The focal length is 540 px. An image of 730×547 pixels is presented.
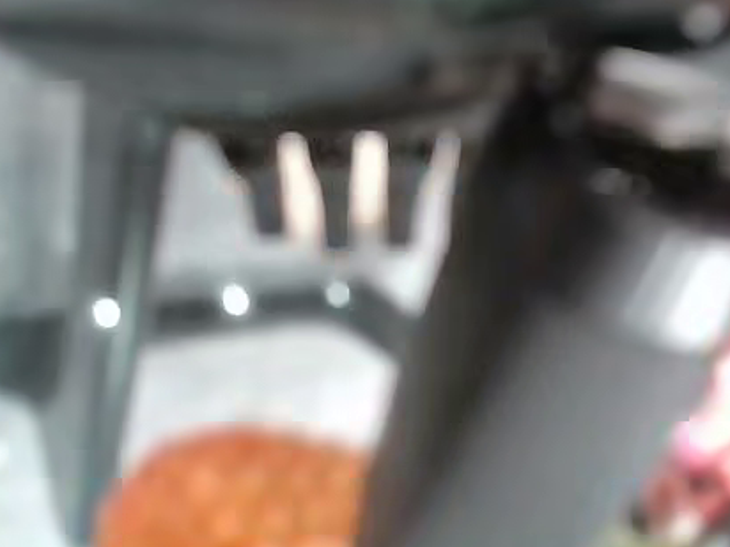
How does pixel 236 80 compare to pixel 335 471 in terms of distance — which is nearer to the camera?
pixel 236 80

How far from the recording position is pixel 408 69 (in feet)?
0.205

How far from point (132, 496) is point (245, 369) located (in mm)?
305

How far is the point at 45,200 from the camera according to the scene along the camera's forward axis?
11.72 inches

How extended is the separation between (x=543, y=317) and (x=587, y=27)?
0.097 feet

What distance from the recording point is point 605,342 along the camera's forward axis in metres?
0.059

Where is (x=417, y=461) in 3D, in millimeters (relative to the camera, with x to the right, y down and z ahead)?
(9, 33, 91)

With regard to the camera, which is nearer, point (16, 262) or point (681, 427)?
point (681, 427)

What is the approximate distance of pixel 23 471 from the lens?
395 millimetres

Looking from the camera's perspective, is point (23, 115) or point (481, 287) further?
point (23, 115)

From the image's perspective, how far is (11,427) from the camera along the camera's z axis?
1.215 ft

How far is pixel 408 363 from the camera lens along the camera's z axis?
0.283 feet

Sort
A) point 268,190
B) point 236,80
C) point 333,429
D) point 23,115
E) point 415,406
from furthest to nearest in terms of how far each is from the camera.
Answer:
point 333,429 → point 23,115 → point 268,190 → point 415,406 → point 236,80

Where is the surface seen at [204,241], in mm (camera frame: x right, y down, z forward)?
(-107, -21, 363)

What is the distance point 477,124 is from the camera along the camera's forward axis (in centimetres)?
7.3

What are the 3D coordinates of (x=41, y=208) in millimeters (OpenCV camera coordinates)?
(-177, -35, 299)

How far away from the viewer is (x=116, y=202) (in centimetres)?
30.3

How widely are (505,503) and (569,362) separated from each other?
0.106ft

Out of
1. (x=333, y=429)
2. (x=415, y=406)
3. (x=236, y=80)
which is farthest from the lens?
(x=333, y=429)

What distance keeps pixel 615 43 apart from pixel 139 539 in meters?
0.172

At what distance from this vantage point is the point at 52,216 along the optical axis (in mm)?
305

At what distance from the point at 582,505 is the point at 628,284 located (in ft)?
0.137
